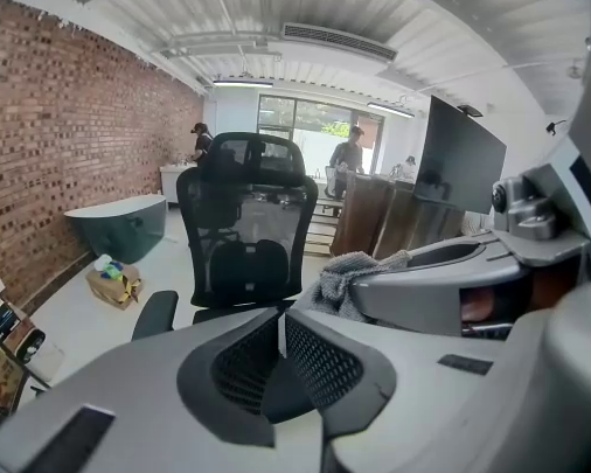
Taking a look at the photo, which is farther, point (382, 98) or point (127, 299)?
point (382, 98)

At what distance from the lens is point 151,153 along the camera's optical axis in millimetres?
1951

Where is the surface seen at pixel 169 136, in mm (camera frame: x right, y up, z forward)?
(-2140, 1675, 2290)

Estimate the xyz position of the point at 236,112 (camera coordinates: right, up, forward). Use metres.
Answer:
(-1.336, 2.823, 3.317)

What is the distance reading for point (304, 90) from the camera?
3.094 meters

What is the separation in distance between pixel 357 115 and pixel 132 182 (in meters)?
4.851

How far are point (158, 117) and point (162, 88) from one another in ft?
1.640

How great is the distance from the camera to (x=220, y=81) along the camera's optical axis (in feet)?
7.657

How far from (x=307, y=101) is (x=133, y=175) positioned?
3.874 m

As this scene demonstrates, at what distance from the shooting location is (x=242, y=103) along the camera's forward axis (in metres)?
3.243

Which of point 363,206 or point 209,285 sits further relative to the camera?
point 363,206

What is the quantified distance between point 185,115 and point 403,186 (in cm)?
378.3

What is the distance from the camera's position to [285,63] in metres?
2.184

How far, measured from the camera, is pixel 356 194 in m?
1.368

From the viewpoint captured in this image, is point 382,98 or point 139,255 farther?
point 382,98

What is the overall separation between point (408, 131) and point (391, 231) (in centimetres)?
415.2

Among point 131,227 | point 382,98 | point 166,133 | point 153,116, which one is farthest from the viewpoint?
point 382,98

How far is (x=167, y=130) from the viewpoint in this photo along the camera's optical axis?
2.186m

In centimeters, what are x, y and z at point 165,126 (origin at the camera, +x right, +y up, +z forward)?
(-211.5, 174.5, 209.9)

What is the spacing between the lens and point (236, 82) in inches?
94.46

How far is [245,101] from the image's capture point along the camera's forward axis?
3234 millimetres

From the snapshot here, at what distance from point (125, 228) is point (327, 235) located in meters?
2.372

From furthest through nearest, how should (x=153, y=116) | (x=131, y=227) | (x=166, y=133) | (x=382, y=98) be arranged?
(x=382, y=98) > (x=166, y=133) > (x=153, y=116) > (x=131, y=227)
